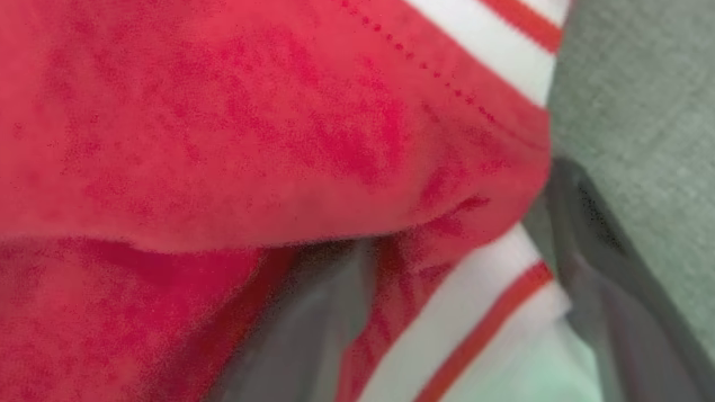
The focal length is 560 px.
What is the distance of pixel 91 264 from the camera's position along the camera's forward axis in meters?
0.10

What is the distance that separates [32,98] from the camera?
88 millimetres

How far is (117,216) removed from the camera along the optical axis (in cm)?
9.0

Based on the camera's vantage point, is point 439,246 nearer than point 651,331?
No

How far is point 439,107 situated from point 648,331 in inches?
1.64

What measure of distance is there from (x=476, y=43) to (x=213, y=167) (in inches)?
1.67

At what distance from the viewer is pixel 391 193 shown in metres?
0.08

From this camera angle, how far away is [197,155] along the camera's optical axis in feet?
0.28

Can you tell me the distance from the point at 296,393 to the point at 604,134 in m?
0.06

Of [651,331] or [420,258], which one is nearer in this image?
[651,331]

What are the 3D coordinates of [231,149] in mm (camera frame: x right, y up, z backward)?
(-18, 8, -84)

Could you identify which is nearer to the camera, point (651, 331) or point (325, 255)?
point (651, 331)

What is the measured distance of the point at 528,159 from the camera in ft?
0.27

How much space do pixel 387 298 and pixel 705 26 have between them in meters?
0.07

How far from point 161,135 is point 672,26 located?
8.1 centimetres

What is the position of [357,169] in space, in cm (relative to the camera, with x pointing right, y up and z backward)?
(0.0, 0.5, -8.2)

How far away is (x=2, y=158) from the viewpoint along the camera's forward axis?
9.1 centimetres

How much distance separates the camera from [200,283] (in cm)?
9.8

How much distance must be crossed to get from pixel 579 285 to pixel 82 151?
7.6 cm

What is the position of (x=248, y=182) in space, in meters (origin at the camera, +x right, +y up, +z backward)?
(-0.016, 0.003, -0.084)

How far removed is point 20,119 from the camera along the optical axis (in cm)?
8.9
